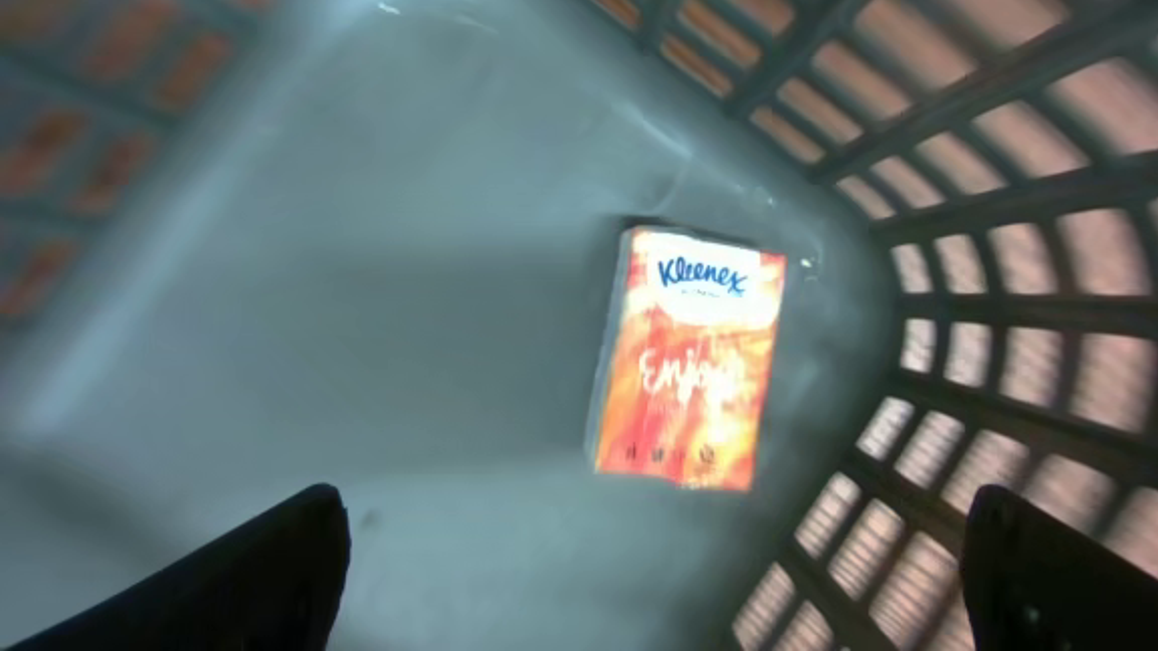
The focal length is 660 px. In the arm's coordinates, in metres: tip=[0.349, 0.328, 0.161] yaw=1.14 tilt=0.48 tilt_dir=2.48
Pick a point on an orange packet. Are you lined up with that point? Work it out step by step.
Orange packet: pixel (686, 362)
Going straight down, the gripper lands at: (601, 406)
Error right in the image ≈ 0.025 m
Error up in the image ≈ 0.013 m
Image right, in the arm's axes = (cos(yaw), sin(yaw)) = (cos(1.14), sin(1.14)) = (0.418, 0.909)
Image up, in the arm's axes = (-sin(yaw), cos(yaw)) = (-0.909, 0.418)
Move = error right × image right + error up × image up = 0.025 × (0.418, 0.909) + 0.013 × (-0.909, 0.418) = (-0.001, 0.028) m
New position = tip + move = (0.349, 0.328) + (-0.001, 0.028) = (0.348, 0.356) m
Distance to move = √((-0.001)² + 0.028²) = 0.028 m
Lined up (within 0.02 m)? 0.028 ≥ 0.02, so no
